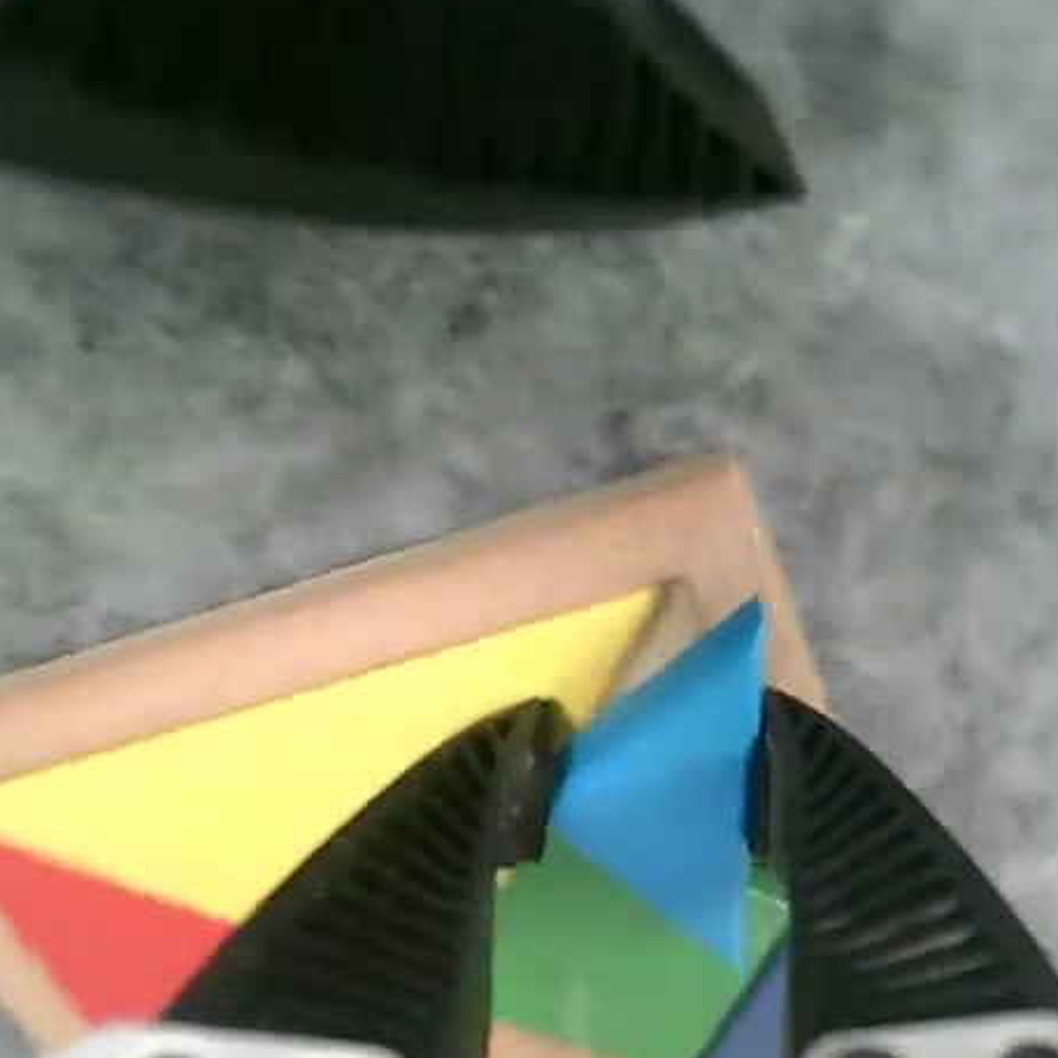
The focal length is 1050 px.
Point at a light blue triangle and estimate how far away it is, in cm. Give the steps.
Pixel: (652, 801)
Edges: (566, 775), (745, 786)
Span in the image = sqrt((745 - 566)^2 + (786 - 775)^2) = 179 px
Physical span ≈ 2.0 cm
Depth = focal length * physical span / span in the image = 1050 * 2.0 / 179 = 11.7 cm
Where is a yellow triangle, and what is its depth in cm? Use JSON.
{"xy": [196, 817], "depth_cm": 13.1}
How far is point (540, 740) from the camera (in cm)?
11.3
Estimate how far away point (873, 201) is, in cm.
10.6
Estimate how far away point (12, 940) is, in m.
0.142
